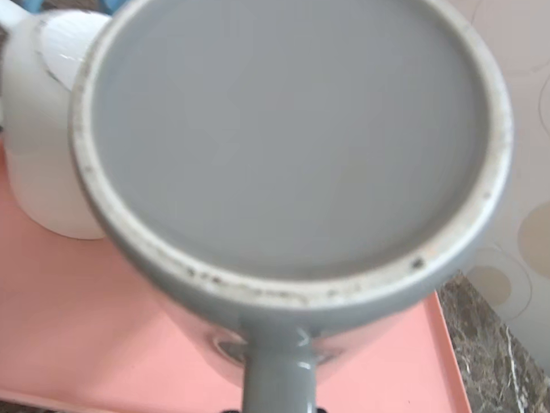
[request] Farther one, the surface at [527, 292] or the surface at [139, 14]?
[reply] The surface at [527, 292] is the more distant one.
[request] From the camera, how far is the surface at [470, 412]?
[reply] The camera is 31.0cm from the surface at [470, 412].
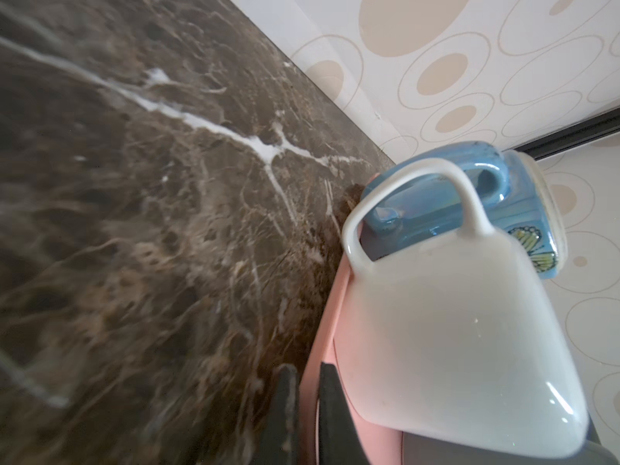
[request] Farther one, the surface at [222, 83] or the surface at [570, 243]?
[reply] The surface at [570, 243] is the more distant one.
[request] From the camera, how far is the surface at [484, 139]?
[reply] The camera is 46.7cm from the surface at [484, 139].
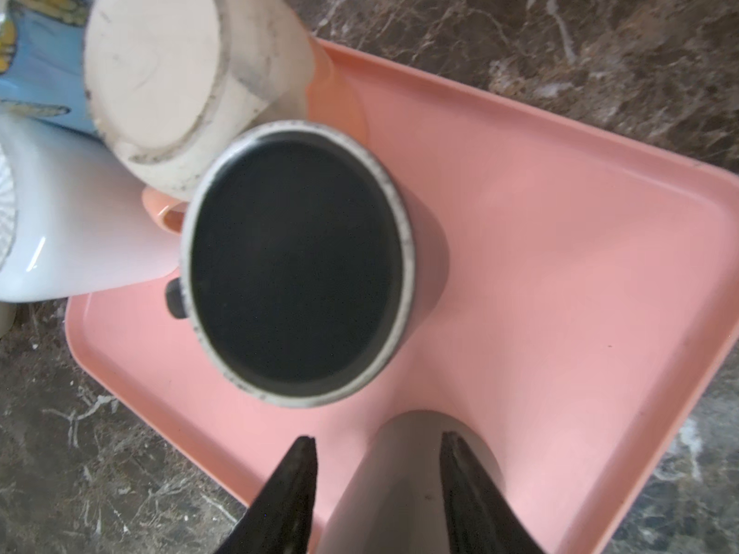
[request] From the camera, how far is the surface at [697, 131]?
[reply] The camera is 13.3cm from the surface at [697, 131].
